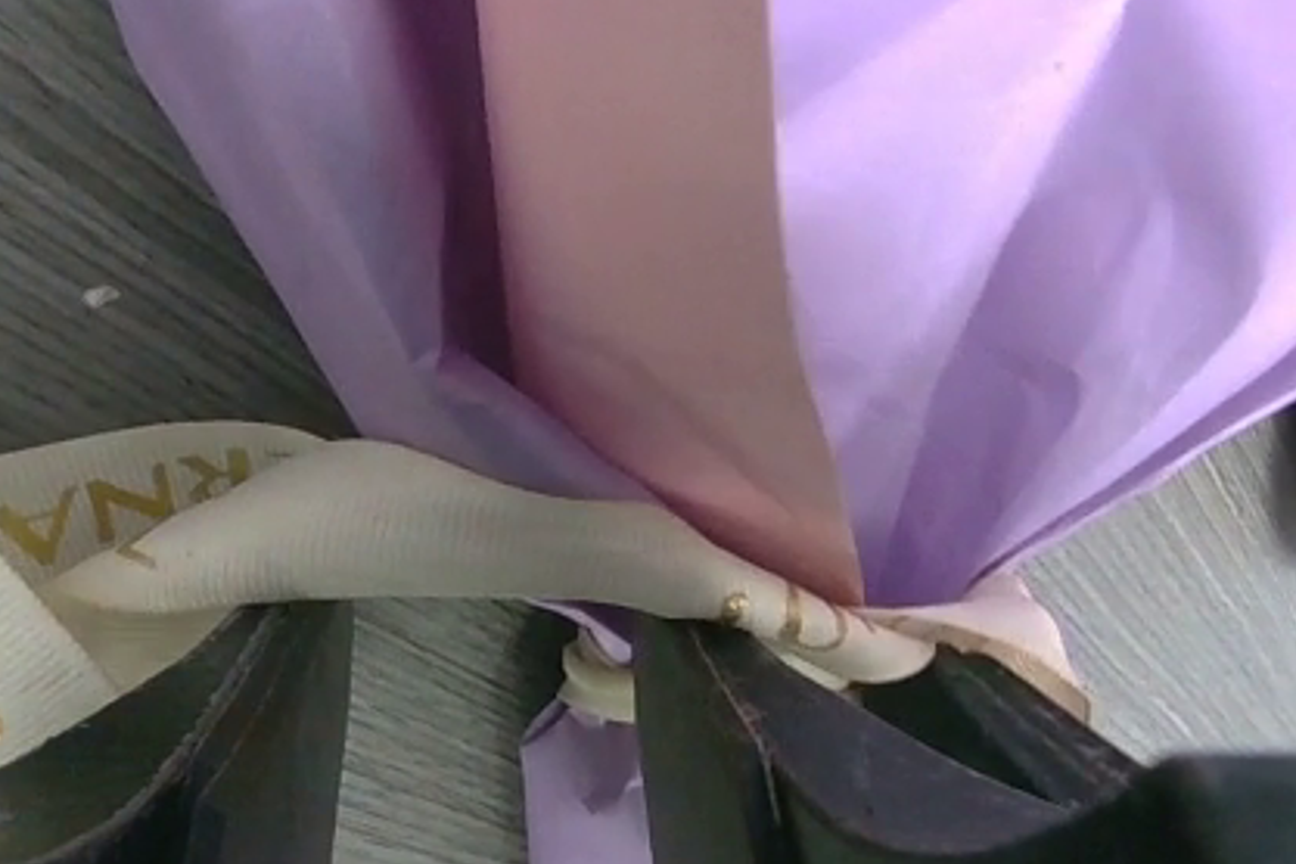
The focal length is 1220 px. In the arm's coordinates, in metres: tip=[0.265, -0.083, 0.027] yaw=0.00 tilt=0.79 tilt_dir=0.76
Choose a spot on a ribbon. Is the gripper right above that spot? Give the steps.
Ribbon: at (358, 551)
Spot straight below the gripper: (488, 597)
Gap right in the image ≈ -0.021 m
Gap up in the image ≈ 0.015 m
Image right, in the arm's axes = (cos(yaw), sin(yaw)) = (cos(0.00), sin(0.00)) = (1.000, 0.000)
Image up, in the arm's axes = (-sin(yaw), cos(yaw)) = (0.000, 1.000)
Move = gap right · image right + gap up · image up = -0.021 · (1.000, 0.000) + 0.015 · (0.000, 1.000) = (-0.021, 0.015) m
Goal = tip + move = (0.265, -0.083) + (-0.021, 0.015) = (0.244, -0.068) m
Length of the move = √((-0.021)² + 0.015²) = 0.026 m
Lined up (within 0.02 m)? 0.026 ≥ 0.02, so no
